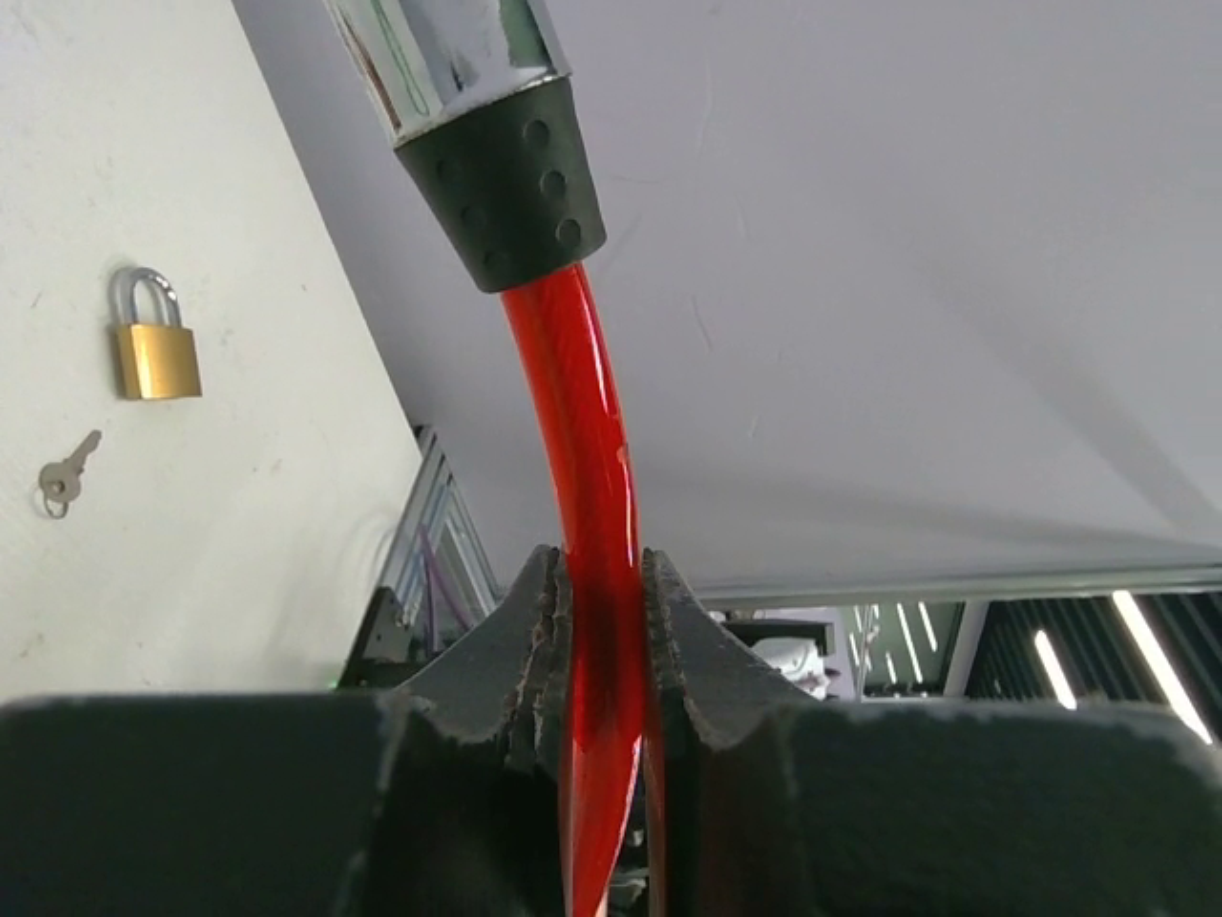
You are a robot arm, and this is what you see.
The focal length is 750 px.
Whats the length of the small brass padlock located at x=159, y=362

7.1cm

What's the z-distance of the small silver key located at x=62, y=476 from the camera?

35.1cm

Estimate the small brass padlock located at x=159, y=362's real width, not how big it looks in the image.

3.9cm

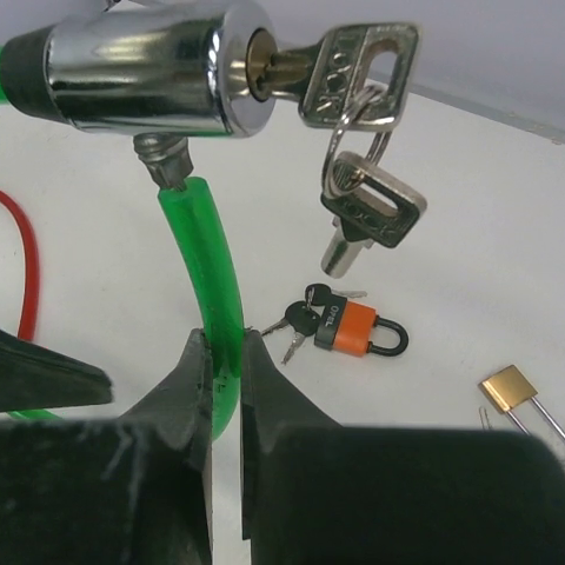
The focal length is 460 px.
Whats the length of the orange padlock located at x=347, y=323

7.2cm

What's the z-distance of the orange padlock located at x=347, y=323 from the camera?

37.7cm

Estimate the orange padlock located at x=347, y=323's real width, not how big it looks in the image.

4.2cm

